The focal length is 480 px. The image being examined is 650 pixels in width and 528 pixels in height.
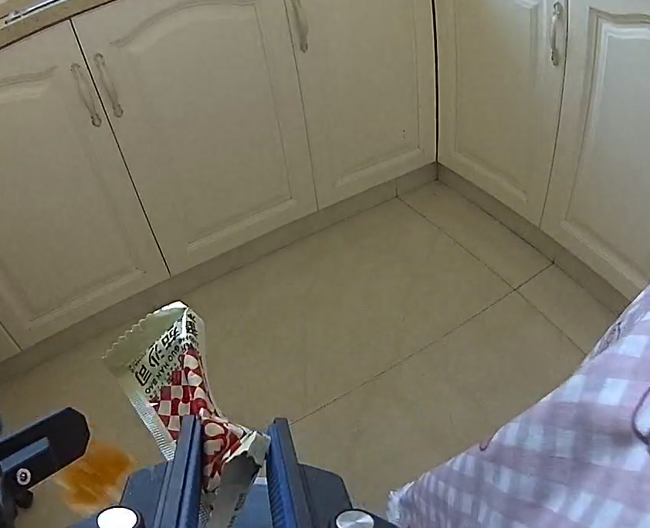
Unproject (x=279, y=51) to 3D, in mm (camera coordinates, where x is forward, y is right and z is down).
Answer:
(959, -81, -462)

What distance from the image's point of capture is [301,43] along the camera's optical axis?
3.207 ft

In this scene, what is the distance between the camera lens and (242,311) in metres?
1.14

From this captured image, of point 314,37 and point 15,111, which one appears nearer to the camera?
point 15,111

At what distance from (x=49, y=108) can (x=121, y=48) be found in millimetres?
179

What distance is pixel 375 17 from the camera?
40.78 inches

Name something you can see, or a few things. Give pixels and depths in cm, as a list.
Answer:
- wrapper (183, 377): 13.0 cm

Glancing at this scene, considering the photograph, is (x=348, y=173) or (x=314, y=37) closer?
(x=314, y=37)

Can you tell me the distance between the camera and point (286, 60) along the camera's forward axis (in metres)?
0.98

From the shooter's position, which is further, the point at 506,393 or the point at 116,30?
the point at 506,393

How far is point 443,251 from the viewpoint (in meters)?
1.25

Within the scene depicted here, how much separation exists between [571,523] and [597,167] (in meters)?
0.98

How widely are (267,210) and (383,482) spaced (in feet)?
2.32

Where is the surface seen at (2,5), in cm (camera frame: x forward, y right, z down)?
(97.4, -85.1, -77.6)

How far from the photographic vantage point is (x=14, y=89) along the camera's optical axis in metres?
0.69

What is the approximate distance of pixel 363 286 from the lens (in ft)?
3.85

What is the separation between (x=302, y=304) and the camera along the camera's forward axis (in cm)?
114.6

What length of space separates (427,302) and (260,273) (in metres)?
0.43
